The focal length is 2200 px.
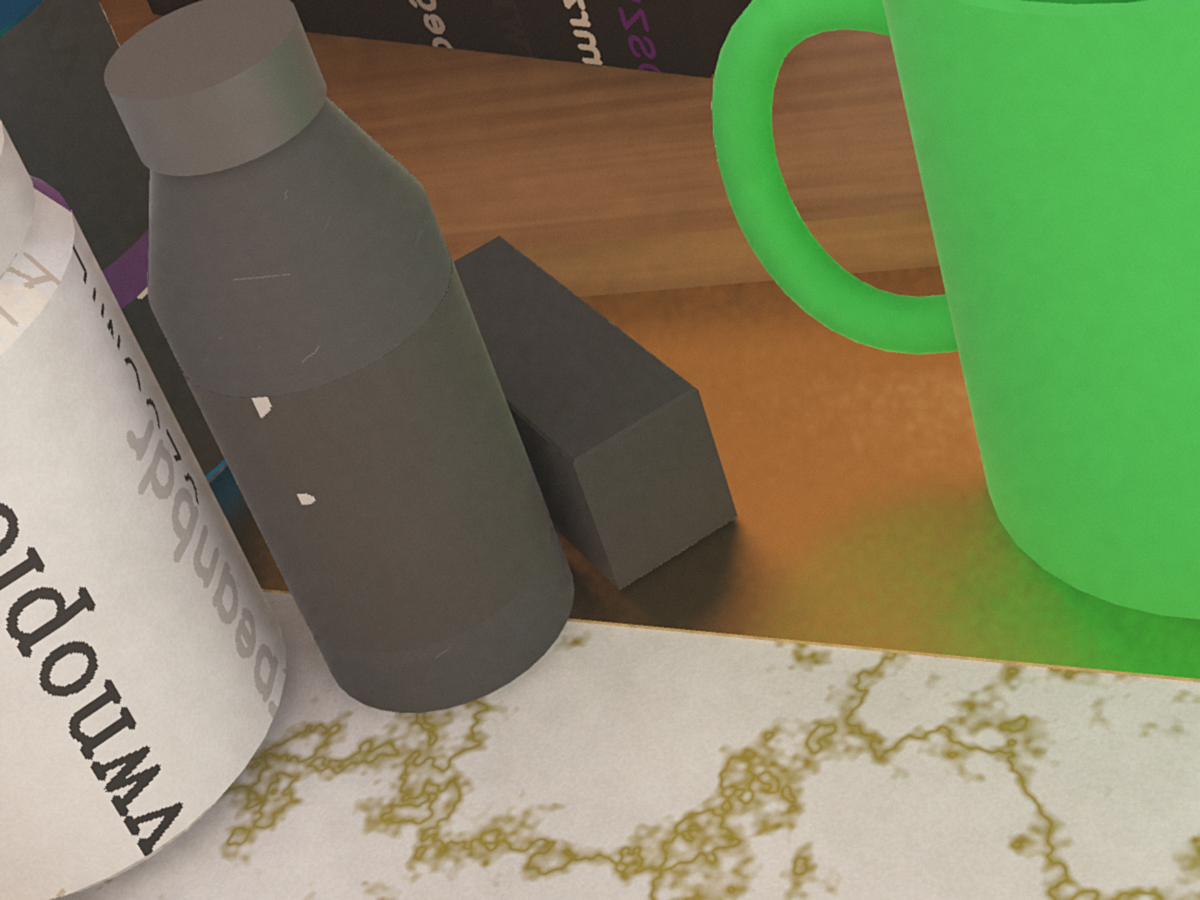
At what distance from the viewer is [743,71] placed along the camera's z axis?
0.351 metres

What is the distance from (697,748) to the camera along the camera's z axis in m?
0.354

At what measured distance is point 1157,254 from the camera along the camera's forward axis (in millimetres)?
302

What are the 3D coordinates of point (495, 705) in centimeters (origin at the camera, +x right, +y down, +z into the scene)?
(-1.8, 4.4, 37.5)

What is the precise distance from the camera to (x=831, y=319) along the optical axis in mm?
380

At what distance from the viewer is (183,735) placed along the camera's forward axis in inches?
14.08

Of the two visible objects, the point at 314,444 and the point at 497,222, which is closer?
the point at 314,444

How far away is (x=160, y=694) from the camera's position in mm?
352

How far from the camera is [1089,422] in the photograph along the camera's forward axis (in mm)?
329

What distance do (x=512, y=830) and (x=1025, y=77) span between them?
0.472 feet

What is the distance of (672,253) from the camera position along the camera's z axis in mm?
449

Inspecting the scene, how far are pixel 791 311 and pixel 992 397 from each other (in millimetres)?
96

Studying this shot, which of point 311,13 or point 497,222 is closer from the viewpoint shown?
point 497,222

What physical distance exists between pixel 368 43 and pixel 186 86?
0.243 metres

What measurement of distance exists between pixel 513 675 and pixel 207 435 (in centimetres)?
9.7

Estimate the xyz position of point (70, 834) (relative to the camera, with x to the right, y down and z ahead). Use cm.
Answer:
(-8.5, 6.2, 35.3)

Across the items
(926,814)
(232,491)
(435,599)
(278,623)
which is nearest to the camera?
(926,814)

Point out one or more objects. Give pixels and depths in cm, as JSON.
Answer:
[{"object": "block", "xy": [597, 419], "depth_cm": 37.6}]
